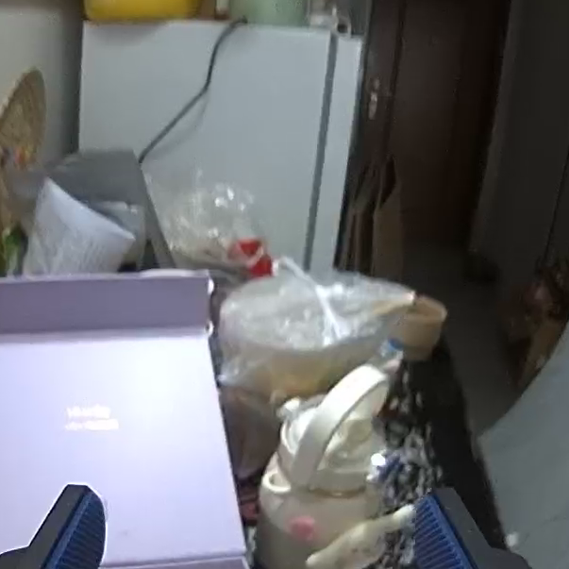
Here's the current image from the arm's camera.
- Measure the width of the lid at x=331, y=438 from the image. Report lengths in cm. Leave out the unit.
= 6.3
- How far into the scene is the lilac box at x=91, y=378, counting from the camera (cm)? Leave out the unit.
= 48.7
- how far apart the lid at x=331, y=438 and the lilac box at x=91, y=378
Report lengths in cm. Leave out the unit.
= 22.3
